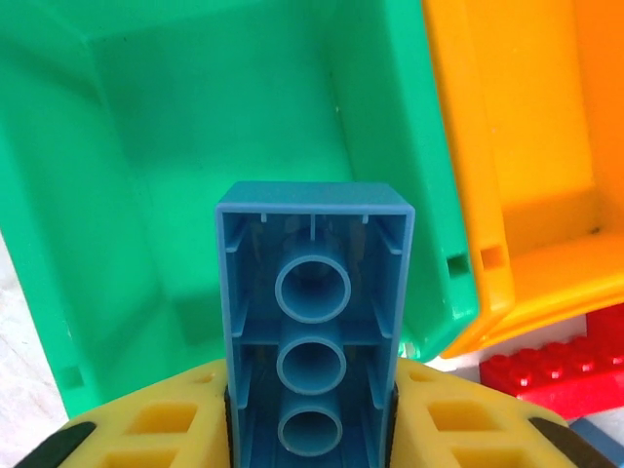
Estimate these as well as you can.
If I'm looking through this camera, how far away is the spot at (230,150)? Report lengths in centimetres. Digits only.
17.1

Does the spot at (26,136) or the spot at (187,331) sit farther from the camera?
spot at (187,331)

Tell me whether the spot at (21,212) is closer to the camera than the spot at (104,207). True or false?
true

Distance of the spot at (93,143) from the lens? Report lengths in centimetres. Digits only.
14.5

